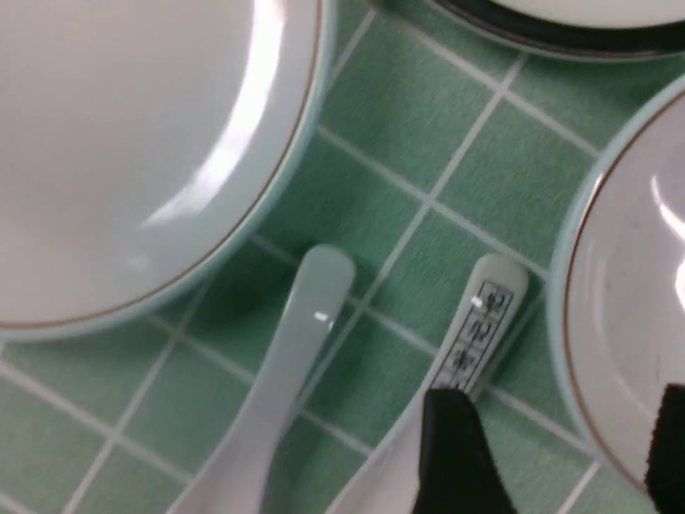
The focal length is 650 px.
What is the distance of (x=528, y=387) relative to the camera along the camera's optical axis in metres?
0.215

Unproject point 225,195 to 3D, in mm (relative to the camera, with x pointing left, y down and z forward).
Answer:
(36, -18, 196)

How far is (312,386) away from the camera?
0.703 ft

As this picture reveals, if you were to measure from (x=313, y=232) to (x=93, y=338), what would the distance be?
8.1 centimetres

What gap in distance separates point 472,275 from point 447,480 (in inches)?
5.11

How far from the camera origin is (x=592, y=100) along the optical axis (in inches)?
8.18

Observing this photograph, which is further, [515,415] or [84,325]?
[515,415]

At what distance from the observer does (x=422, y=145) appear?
0.209m

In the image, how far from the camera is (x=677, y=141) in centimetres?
19.0

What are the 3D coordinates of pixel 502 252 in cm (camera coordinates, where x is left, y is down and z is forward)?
(-5.2, -0.1, 21.1)

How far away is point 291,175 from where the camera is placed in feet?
0.634

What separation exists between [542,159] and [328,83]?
7.2cm

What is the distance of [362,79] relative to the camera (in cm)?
20.7

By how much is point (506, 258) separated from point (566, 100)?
0.175ft

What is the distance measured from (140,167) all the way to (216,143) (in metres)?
0.025

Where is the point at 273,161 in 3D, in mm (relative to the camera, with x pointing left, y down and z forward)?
(20, -28, 192)

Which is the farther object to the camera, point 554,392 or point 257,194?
point 554,392

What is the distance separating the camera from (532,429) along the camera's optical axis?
216 millimetres

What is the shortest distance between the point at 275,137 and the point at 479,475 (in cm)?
13.3

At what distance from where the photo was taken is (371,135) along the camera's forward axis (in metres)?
0.209
